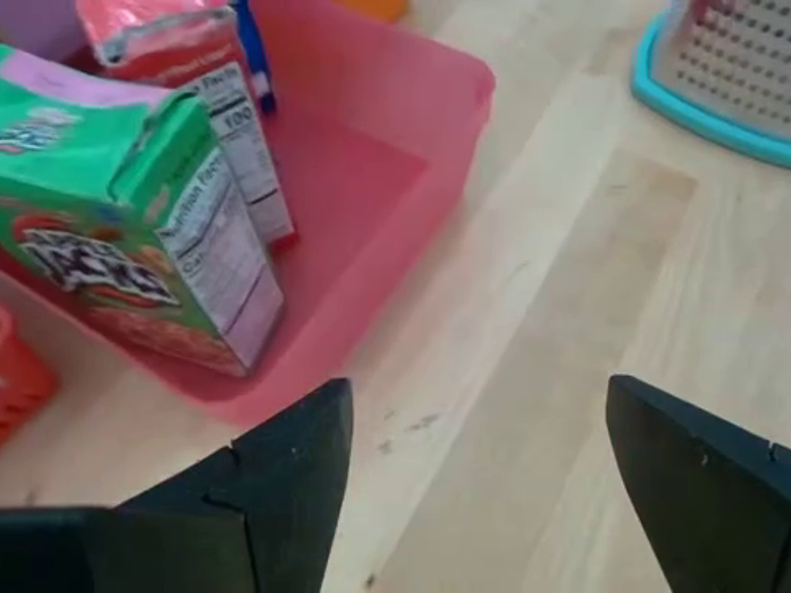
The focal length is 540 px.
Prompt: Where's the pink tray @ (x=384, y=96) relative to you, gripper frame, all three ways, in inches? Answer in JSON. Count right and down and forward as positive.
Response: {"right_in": -1.3, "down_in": -2.4, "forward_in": 7.8}

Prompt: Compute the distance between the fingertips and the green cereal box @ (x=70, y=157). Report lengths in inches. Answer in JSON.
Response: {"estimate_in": 4.6}

